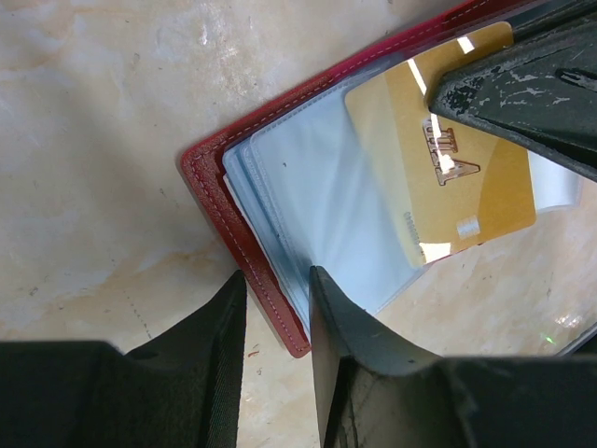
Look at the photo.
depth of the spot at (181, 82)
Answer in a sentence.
The distance from the camera to the spot at (181, 82) is 114 mm.
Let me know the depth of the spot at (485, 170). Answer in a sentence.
From where the picture was taken, the spot at (485, 170) is about 153 mm away.
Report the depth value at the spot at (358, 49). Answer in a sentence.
The spot at (358, 49) sits 137 mm from the camera.
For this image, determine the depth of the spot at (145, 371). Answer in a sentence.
The camera sees the spot at (145, 371) at a depth of 42 mm.
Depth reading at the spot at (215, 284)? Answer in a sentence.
The estimated depth of the spot at (215, 284) from the camera is 148 mm.
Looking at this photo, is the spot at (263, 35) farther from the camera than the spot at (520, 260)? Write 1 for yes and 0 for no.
0
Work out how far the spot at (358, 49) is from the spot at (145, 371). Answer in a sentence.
The spot at (358, 49) and the spot at (145, 371) sit about 127 mm from each other.
